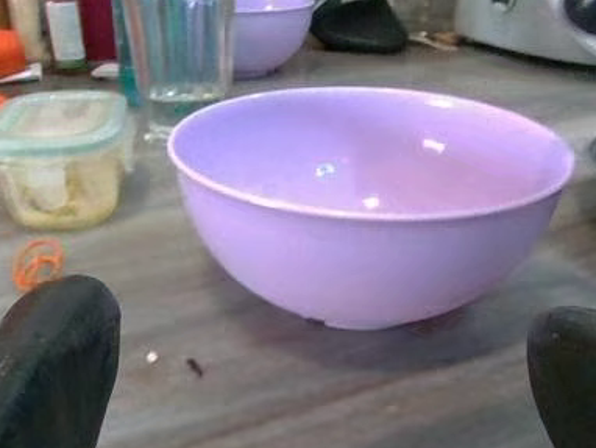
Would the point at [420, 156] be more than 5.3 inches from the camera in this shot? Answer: yes
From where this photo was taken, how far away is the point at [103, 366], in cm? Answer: Maybe 9.3 centimetres.
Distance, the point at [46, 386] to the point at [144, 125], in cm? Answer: Roughly 37.6 centimetres in a straight line.
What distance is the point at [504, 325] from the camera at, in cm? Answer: It's roughly 22.3 centimetres from the lens.
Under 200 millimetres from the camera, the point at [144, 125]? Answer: no
